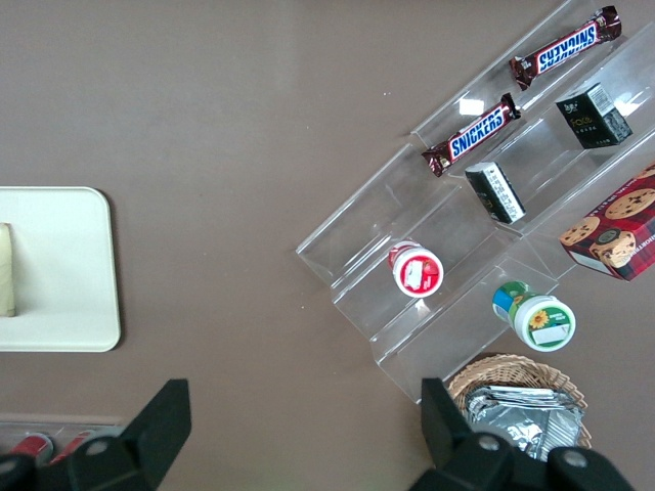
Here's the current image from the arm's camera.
1. how far away is point (126, 186) from point (520, 298)
Answer in cm.
54.0 cm
2. How far away from the viewer does point (257, 253) sit? Answer in cm.
60.8 cm
3. i need the depth for point (360, 291)
Answer in cm.
58.9 cm
4. Which is nearer in depth, point (557, 116) or point (237, 470)?
point (557, 116)
5. ok so point (520, 298) and point (126, 186), which one is further away from the camera in this shot
point (126, 186)
6. How much distance separates the camera from point (133, 227)? Answer in cm.
60.5 cm
7. How far apart, point to point, are point (257, 253) and point (133, 227)? Answer in cm.
18.7 cm
